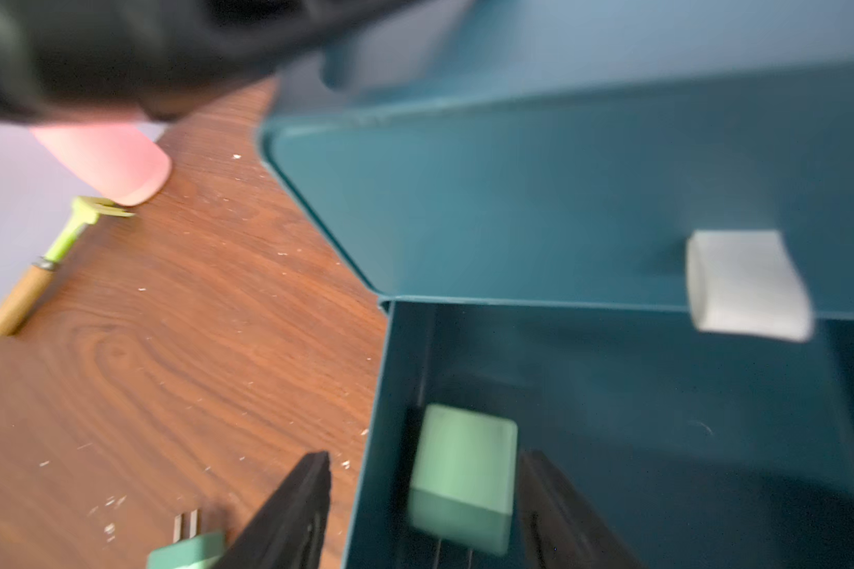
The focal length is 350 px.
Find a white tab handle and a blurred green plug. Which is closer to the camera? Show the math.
White tab handle: at (744, 284), depth ≈ 6.5 cm
Blurred green plug: at (462, 474), depth ≈ 13.8 cm
Comparison: 6.5 < 13.8
Answer: white tab handle
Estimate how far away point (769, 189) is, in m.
0.062
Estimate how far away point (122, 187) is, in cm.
42.1
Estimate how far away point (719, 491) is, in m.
0.151
